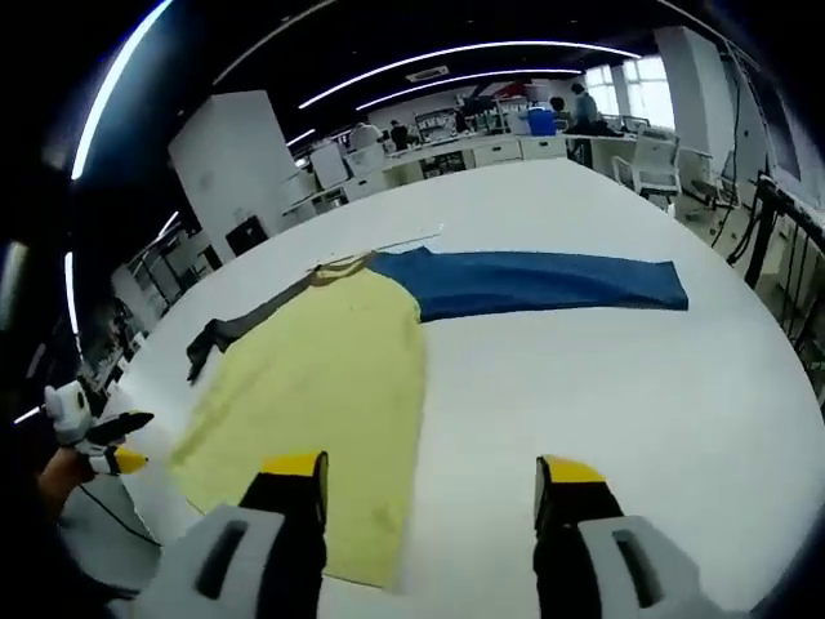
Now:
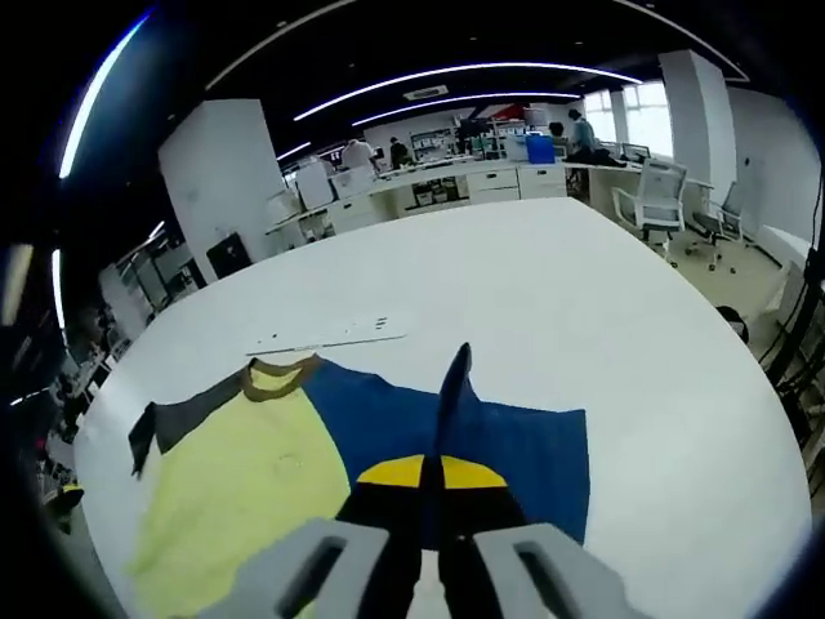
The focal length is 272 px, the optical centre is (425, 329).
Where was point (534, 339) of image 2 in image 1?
[528, 227]
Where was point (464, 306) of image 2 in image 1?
[479, 218]
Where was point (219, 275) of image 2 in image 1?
[239, 254]
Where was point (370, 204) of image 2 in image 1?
[384, 180]
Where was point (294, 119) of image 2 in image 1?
[299, 107]
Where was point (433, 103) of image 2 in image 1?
[436, 84]
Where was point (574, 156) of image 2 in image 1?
[574, 128]
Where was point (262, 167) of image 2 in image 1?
[273, 153]
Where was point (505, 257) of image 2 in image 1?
[507, 193]
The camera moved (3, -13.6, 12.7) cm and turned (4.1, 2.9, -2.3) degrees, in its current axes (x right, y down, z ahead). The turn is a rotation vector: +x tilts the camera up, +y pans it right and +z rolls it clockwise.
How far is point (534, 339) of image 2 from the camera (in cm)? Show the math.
Match in image 1: (528, 227)
Lens distortion: too large to triangulate
Depth by eye ≈ 27.5 cm
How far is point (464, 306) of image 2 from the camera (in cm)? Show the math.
Match in image 1: (479, 218)
Lens distortion: too large to triangulate
Depth by eye ≈ 35.5 cm
